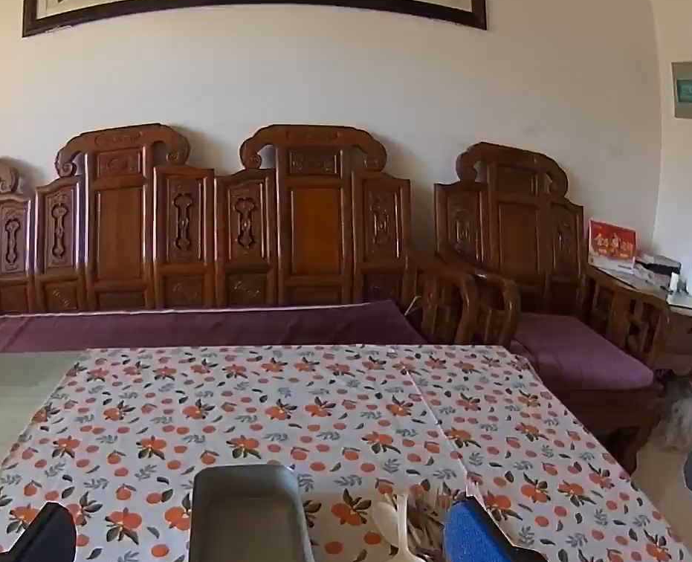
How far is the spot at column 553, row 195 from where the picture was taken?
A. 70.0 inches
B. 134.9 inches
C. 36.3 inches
A

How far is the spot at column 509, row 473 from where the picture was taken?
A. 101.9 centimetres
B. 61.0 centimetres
B

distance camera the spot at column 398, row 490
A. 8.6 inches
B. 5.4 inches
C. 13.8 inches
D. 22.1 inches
D

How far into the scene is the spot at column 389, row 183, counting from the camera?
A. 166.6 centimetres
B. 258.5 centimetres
A

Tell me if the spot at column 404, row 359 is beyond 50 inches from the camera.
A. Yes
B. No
B

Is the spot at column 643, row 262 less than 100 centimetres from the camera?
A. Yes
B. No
B

